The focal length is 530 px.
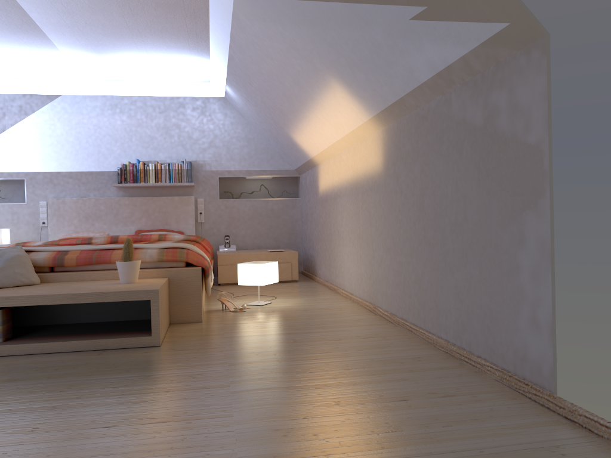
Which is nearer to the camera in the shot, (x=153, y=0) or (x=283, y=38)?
(x=283, y=38)

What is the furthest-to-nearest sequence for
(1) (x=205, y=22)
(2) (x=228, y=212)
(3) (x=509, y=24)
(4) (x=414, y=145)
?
(2) (x=228, y=212), (1) (x=205, y=22), (4) (x=414, y=145), (3) (x=509, y=24)

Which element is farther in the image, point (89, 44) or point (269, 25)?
point (89, 44)

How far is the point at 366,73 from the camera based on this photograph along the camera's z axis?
299cm

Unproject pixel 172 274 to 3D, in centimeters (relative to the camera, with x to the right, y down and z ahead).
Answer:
(-87, 29, 345)

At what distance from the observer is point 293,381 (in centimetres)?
214

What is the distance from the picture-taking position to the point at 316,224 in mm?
5698

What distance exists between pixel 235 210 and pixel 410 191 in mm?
3835

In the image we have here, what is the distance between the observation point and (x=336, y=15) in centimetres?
274

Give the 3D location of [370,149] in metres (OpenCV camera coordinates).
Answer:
(0.46, -0.55, 3.70)

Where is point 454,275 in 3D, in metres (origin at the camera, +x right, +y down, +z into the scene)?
(0.69, 0.22, 2.47)

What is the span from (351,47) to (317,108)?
1.25m

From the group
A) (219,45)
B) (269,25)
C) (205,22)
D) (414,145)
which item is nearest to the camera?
(414,145)

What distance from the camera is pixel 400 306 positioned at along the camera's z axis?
3.20m

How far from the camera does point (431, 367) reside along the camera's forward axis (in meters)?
2.29

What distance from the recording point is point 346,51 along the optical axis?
117 inches

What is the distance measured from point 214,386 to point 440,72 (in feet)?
5.52

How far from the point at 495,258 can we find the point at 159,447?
141 cm

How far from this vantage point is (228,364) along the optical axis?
243 cm

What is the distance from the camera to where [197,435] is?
1.61 metres

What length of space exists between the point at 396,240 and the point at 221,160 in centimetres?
374

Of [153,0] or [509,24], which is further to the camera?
[153,0]

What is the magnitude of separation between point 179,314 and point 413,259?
156 cm
